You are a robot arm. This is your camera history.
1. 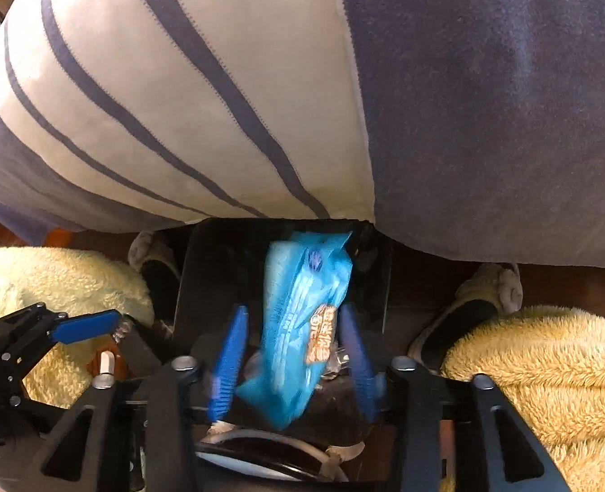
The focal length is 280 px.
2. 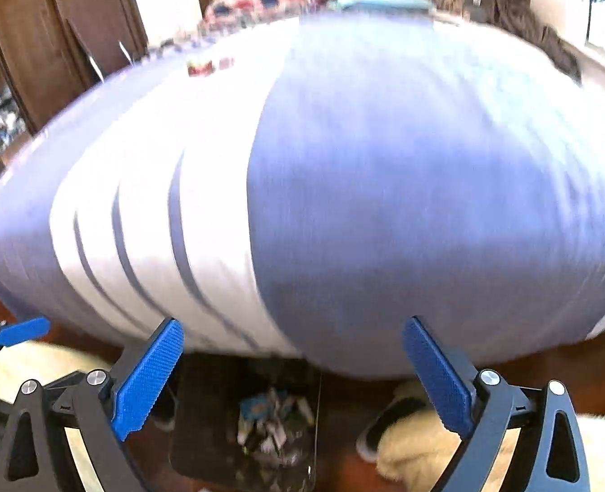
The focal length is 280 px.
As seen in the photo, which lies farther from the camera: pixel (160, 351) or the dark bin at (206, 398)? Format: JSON {"answer": "dark bin at (206, 398)"}
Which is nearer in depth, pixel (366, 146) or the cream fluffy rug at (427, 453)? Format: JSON {"answer": "pixel (366, 146)"}
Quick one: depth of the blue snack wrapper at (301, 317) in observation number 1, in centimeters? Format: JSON {"answer_cm": 12.6}
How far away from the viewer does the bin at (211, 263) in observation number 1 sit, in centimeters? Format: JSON {"answer_cm": 25.3}
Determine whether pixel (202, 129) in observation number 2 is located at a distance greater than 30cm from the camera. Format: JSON {"answer": false}
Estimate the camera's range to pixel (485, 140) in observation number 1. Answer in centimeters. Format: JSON {"answer_cm": 7.2}
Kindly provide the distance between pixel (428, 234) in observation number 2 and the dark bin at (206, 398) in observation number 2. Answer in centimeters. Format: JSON {"answer_cm": 55.3}
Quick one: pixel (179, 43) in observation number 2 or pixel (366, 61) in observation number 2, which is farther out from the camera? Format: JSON {"answer": "pixel (179, 43) in observation number 2"}
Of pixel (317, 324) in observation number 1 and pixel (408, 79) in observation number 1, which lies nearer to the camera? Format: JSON {"answer": "pixel (408, 79) in observation number 1"}
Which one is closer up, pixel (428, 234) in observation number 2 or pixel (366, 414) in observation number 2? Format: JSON {"answer": "pixel (428, 234) in observation number 2"}
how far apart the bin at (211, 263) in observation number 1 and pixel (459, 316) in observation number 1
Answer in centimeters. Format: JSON {"answer_cm": 32.0}
